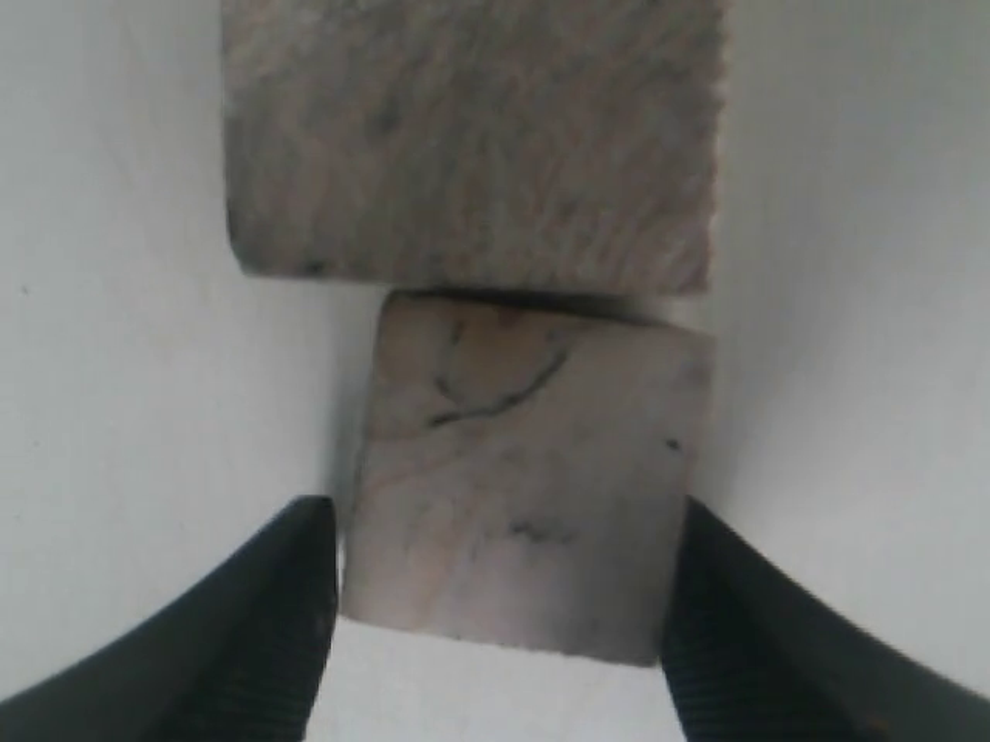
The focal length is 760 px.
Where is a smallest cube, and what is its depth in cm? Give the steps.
Position in the image: (526, 462)
Edges: (499, 644), (552, 311)
Apparent size = √((552 - 499)² + (644 - 311)²) = 337 px
Physical size ≈ 3.8 cm
Depth = focal length · physical size / apparent size = 760 · 3.8 / 337 = 8.6 cm
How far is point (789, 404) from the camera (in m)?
0.122
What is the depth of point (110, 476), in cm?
13.6
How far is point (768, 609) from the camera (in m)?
0.084
